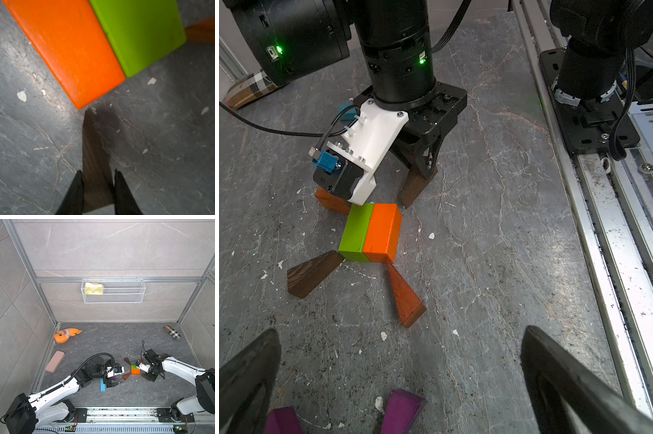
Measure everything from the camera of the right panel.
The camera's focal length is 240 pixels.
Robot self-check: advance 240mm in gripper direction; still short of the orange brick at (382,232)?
No

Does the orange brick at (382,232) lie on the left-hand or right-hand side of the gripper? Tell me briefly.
The orange brick at (382,232) lies to the gripper's left.

